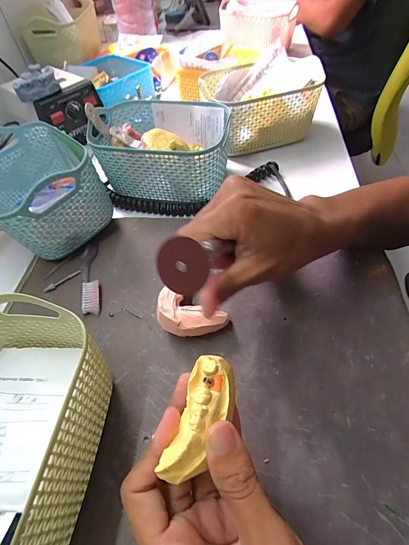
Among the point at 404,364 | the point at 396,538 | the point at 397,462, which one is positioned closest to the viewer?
the point at 396,538

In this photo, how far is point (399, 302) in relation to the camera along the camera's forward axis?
281 millimetres

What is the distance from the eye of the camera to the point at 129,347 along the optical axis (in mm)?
273

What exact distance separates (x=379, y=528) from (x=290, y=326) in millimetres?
145

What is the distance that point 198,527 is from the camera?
0.157 m

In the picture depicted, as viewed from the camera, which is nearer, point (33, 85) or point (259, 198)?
point (259, 198)

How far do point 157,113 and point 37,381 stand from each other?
1.180ft

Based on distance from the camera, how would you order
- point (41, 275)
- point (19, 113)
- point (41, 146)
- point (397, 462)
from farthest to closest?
point (19, 113) > point (41, 146) > point (41, 275) > point (397, 462)

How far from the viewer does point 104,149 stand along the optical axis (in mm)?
337

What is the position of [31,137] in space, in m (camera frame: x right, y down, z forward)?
(-0.222, -0.173, 0.378)

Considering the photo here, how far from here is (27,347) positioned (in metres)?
0.242

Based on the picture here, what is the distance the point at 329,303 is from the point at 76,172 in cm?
27.8

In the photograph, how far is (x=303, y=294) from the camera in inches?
11.44

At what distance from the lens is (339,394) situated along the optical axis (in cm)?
23.7

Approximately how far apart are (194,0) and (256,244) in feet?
3.045

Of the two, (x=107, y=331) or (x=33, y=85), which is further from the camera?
(x=33, y=85)

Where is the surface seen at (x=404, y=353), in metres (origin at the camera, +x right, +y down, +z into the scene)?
(0.171, 0.069, 0.252)

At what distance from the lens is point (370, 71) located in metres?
0.926

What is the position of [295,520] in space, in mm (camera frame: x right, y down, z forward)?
(59, 160, 190)

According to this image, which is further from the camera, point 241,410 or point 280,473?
point 241,410

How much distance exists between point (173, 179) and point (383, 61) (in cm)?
96.8

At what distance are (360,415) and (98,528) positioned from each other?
0.665 ft

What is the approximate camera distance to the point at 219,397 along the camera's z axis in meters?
0.163
